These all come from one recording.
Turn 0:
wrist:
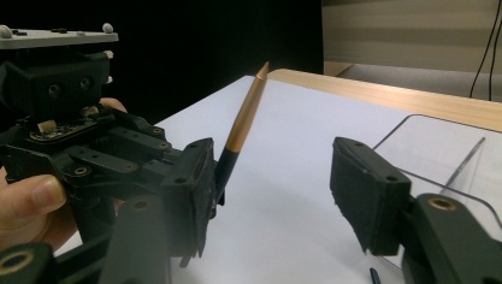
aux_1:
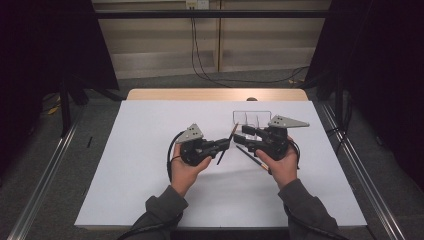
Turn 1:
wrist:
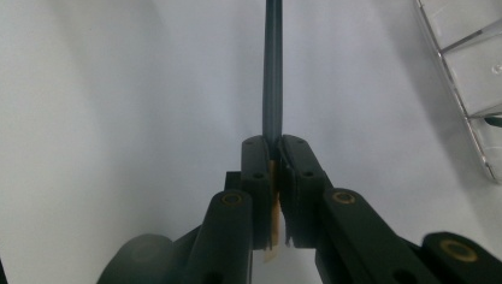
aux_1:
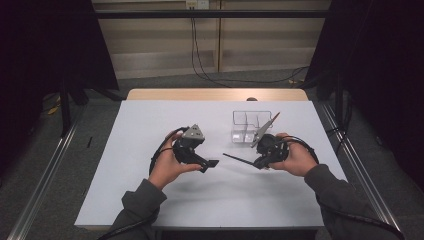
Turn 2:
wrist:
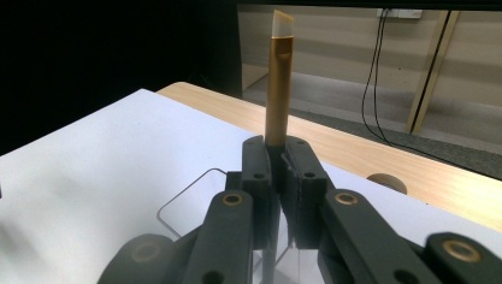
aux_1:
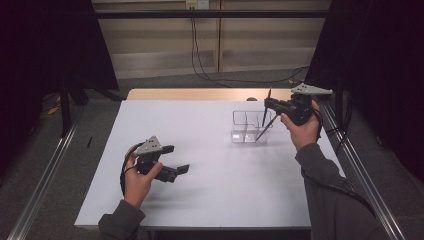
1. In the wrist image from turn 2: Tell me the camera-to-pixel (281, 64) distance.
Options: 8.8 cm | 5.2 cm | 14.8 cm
8.8 cm
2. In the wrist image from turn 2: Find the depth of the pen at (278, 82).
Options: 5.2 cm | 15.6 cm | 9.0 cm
9.0 cm
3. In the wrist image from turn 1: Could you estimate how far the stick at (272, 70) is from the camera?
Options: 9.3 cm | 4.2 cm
9.3 cm
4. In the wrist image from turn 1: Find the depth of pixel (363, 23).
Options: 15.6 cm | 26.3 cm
15.6 cm
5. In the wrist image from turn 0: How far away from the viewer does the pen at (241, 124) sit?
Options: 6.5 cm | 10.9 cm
10.9 cm
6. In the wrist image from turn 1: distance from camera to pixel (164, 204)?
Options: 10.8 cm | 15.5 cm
15.5 cm
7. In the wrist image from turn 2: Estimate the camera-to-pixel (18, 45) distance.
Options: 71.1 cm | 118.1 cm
71.1 cm
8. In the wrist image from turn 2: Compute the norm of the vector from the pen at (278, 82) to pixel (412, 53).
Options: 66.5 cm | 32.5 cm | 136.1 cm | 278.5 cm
136.1 cm
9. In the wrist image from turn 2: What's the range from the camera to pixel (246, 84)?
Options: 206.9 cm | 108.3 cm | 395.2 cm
206.9 cm
